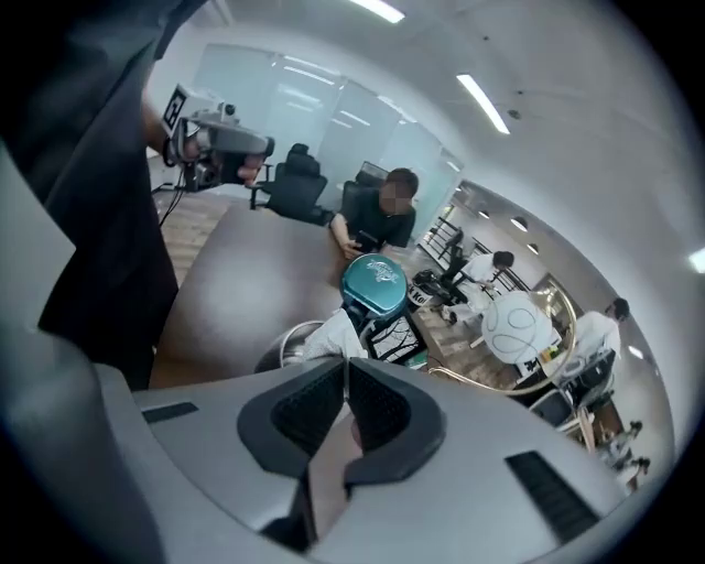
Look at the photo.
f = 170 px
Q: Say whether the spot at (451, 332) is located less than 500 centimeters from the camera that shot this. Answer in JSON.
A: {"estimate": true}
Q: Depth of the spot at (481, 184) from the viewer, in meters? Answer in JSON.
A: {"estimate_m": 2.881}
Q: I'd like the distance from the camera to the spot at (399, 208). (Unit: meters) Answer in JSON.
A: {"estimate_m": 0.884}
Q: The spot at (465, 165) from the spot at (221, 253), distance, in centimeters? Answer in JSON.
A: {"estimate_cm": 481.2}
